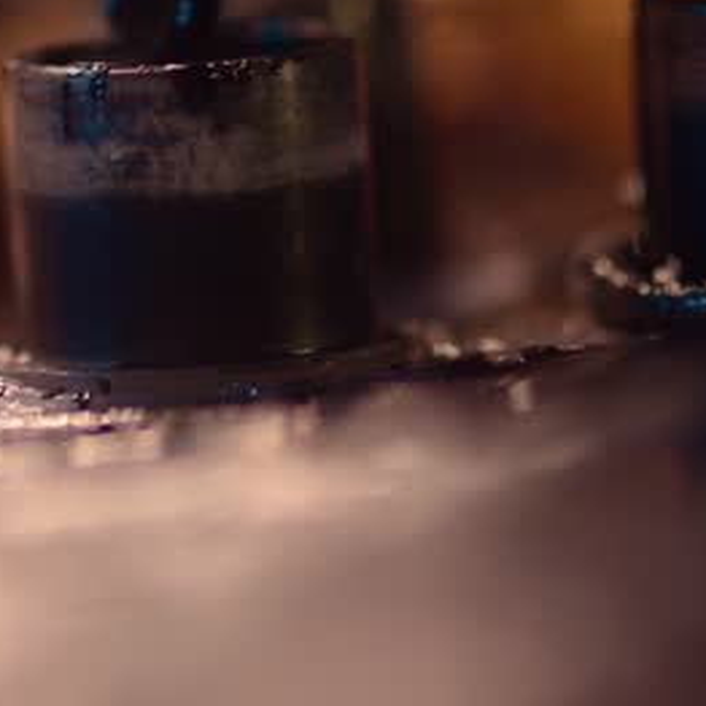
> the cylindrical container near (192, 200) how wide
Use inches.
0.5
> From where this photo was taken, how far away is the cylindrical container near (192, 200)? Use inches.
4.1
